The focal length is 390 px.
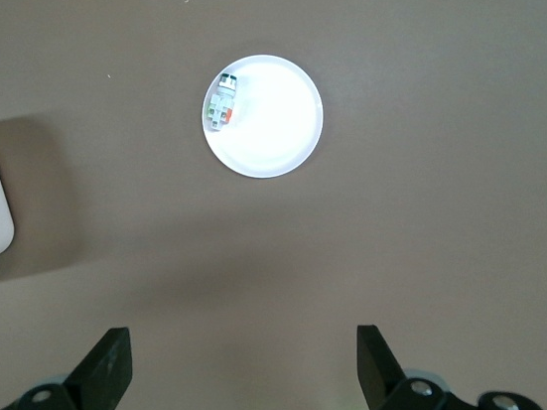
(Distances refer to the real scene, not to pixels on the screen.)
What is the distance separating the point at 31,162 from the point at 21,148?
0.089 feet

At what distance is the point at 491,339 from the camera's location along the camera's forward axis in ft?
2.138

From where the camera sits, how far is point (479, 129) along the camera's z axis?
0.597m

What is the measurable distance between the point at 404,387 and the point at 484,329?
648 mm

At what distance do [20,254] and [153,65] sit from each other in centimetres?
39.2

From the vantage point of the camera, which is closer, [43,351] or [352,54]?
[352,54]

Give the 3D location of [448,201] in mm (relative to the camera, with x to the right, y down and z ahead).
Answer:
(280, -7, 616)

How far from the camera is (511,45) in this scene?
576mm

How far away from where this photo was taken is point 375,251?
631 mm

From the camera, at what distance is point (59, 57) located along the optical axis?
1.940 feet

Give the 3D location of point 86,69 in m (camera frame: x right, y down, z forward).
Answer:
(-0.295, -0.213, 0.594)

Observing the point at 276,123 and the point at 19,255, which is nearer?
the point at 276,123

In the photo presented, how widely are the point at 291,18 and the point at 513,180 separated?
43.2cm

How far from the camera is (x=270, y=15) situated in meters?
0.576

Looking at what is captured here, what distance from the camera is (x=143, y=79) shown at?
59.5cm

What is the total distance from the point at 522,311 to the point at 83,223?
74.4 centimetres

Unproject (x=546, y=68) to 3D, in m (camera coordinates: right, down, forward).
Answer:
(0.417, -0.208, 0.580)

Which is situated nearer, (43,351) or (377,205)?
(377,205)

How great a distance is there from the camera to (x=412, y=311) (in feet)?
2.122

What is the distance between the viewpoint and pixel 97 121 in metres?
0.606

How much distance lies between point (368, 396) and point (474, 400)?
677 mm
